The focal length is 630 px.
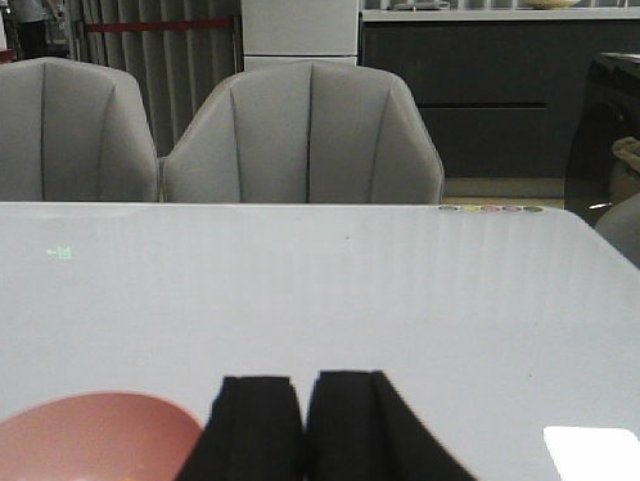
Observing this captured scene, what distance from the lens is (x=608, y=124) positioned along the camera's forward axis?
192.0 centimetres

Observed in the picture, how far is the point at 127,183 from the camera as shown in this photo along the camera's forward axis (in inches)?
43.20

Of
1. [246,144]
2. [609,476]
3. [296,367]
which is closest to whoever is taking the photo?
[609,476]

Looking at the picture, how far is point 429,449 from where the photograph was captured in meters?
0.092

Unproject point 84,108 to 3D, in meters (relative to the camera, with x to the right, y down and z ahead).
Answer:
(-0.434, -0.242, 1.152)

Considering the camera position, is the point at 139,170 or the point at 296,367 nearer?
the point at 296,367

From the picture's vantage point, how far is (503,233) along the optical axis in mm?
785

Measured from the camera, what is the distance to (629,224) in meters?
0.758

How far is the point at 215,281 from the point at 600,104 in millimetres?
1729

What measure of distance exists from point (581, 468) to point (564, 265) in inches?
13.12

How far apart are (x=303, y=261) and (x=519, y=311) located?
0.757 ft

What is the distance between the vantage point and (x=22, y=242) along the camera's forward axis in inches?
29.34

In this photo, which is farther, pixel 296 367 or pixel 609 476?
pixel 296 367

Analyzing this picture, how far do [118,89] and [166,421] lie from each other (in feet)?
3.039

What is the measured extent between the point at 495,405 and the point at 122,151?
847 mm

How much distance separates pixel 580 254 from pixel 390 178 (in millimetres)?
424

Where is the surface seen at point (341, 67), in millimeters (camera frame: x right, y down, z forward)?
(39, -319, 1180)

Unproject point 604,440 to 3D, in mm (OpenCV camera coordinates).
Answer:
(185, 130, 423)

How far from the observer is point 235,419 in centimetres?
10.0

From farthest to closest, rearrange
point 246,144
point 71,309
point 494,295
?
1. point 246,144
2. point 494,295
3. point 71,309

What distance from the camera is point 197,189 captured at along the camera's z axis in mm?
1098

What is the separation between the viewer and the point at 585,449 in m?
0.414
